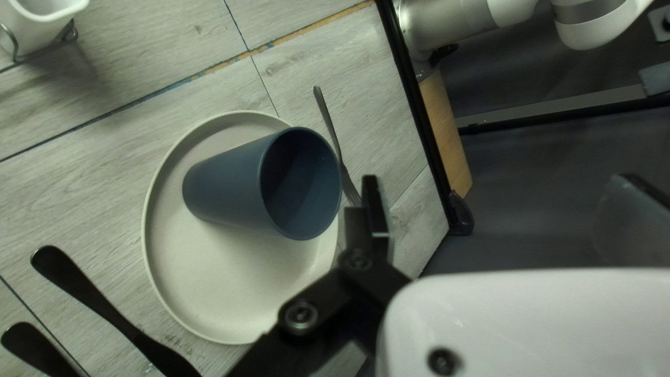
The plate @ x=226, y=271 stays where it is. Does the cup need to move up or down in the image to get there?
down

Would a robot that picked up the plate @ x=226, y=271 and carried it to the cup need to move it farther from the camera or closer to the camera?
closer

Holding the camera still, in which sideways direction must the plate @ x=226, y=271 be moved to be centred in the image?
right

